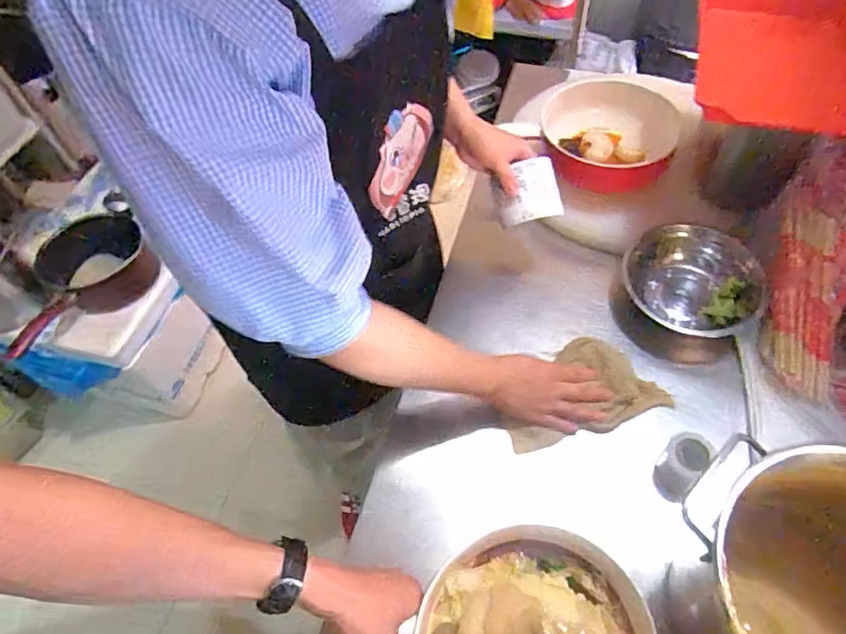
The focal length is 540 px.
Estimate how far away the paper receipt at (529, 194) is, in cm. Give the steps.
Edge pixels: (494, 199), (557, 183)
Physical size ≈ 8.8 cm
Size in pixels = √((557 − 494)² + (199 − 183)²) = 65 px
Distance = focal length × physical size / size in pixels = 540 × 8.8 / 65 = 73.1 cm
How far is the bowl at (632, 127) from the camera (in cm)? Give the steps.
Edge pixels: (540, 127), (682, 127)
Physical size ≈ 22.4 cm
Size in pixels = 682 − 540 = 142 px
Distance = focal length × physical size / size in pixels = 540 × 22.4 / 142 = 85.2 cm
